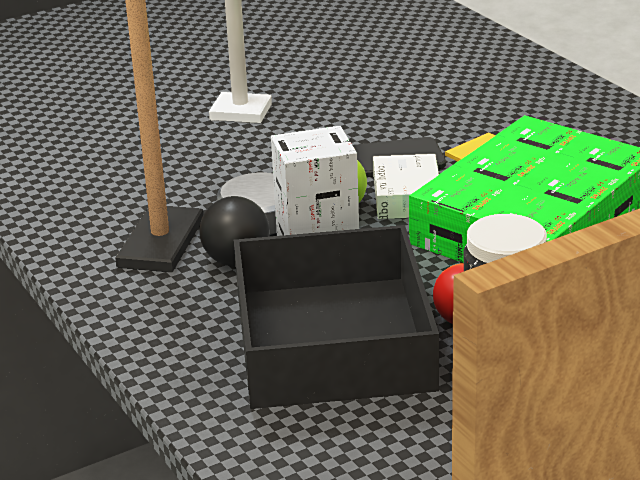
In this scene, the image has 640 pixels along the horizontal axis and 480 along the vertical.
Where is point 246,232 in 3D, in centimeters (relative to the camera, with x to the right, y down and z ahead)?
(-7.1, -0.7, 144.2)

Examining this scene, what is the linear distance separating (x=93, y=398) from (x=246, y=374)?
3.838 feet

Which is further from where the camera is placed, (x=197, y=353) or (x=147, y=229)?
(x=147, y=229)

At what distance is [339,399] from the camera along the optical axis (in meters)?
1.284

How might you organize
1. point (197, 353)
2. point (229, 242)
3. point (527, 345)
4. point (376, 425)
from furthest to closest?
1. point (229, 242)
2. point (197, 353)
3. point (376, 425)
4. point (527, 345)

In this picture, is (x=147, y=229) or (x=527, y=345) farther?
(x=147, y=229)

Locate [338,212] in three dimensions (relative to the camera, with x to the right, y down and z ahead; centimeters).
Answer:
(1.8, -2.7, 144.9)

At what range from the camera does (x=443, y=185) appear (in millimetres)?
1492

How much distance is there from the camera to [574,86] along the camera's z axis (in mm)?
1819

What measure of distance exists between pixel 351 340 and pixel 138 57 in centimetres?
36.2

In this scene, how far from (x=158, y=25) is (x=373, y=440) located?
96.5 cm

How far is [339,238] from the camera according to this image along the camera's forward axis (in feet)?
4.643

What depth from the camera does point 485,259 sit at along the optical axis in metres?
1.235

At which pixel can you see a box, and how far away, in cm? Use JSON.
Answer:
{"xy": [400, 181], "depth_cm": 156.3}

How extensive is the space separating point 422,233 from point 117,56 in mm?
637

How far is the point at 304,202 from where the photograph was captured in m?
1.434

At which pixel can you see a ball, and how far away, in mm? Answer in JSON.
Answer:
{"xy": [231, 227], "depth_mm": 1439}

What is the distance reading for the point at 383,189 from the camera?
1.549 m

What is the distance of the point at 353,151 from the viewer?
142.3cm
